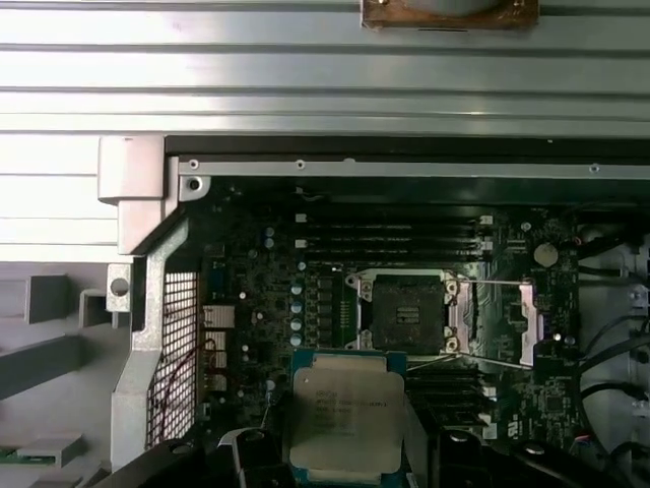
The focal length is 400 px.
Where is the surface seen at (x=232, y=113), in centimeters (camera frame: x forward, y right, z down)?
(36.1, -8.2, -12.1)

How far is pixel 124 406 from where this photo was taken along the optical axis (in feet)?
0.596

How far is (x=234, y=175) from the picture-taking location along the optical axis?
0.616ft

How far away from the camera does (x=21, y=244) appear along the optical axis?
1.175 ft

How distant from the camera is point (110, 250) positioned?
0.357 m

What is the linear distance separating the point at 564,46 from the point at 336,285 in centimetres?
29.8

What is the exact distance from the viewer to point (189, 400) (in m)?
0.282

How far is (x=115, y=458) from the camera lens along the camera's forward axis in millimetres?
181

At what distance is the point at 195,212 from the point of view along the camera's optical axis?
8.37 inches

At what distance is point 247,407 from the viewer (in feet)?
1.078

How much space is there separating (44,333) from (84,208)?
4.50 inches

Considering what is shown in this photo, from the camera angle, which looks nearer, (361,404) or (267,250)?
(361,404)

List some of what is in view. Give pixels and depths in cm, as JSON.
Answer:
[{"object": "cpu", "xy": [345, 412], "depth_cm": 15.2}, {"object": "socket", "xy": [406, 316], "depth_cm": 33.0}]

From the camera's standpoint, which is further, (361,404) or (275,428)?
(361,404)

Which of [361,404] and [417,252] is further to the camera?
[417,252]

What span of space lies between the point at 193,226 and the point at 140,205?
3.2 centimetres

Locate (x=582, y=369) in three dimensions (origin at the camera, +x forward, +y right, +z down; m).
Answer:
(0.307, 0.200, 0.093)

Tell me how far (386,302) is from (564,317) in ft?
0.488
